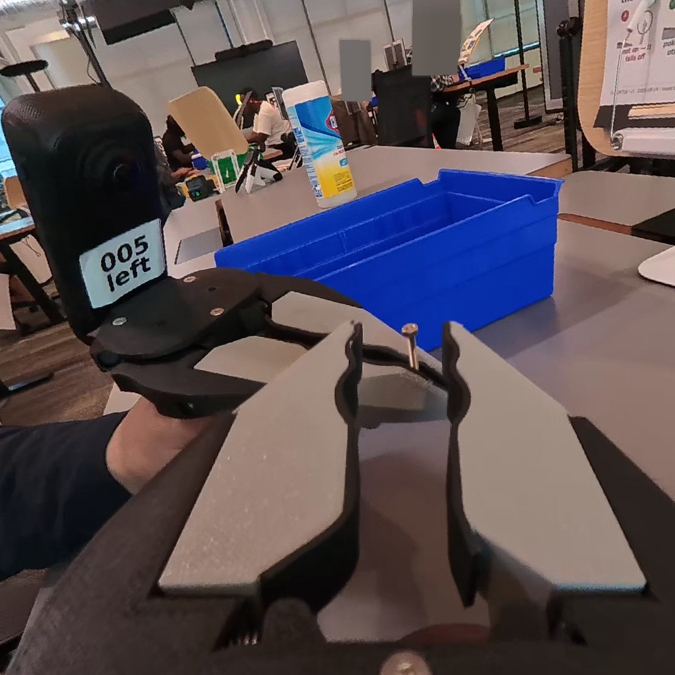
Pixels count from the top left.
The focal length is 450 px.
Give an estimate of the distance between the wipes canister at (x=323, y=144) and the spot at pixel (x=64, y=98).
Approximately 0.782 meters
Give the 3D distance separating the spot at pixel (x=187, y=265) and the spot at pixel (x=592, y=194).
Approximately 0.696 meters
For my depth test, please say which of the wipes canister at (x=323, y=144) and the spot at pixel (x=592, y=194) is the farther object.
The wipes canister at (x=323, y=144)
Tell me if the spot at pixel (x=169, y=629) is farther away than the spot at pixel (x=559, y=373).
No
